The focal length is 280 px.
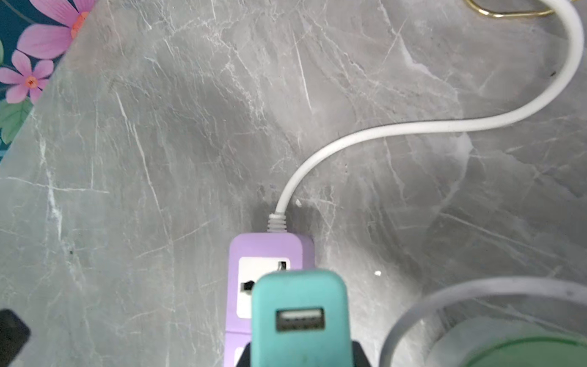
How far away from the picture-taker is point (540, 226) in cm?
16.4

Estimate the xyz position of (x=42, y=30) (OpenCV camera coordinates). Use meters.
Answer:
(-0.301, -0.169, 0.349)

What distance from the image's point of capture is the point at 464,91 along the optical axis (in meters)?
0.191

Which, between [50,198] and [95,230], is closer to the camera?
[95,230]

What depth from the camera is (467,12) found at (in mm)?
200

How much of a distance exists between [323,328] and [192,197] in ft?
0.601

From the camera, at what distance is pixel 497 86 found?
0.609 ft

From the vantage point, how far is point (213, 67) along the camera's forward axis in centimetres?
25.0

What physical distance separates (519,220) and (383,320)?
0.098 meters

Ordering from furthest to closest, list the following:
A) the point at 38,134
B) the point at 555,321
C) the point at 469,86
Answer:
the point at 38,134
the point at 469,86
the point at 555,321

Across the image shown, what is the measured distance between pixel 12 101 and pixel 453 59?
1.590 feet

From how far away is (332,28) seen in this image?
0.743 ft

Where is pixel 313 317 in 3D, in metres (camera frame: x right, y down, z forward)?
(0.006, 0.033, 0.073)

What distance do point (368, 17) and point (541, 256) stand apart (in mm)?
188

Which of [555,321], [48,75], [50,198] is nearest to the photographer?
[555,321]

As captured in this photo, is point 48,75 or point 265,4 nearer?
point 265,4

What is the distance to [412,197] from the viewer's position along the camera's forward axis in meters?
0.186

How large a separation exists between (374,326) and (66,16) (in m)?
0.470

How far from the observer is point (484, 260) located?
0.168m

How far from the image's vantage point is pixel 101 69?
0.947ft

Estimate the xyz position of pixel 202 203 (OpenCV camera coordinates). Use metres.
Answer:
(-0.072, 0.015, 0.227)

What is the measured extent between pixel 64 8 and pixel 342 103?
0.375 m

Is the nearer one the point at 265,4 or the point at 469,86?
the point at 469,86
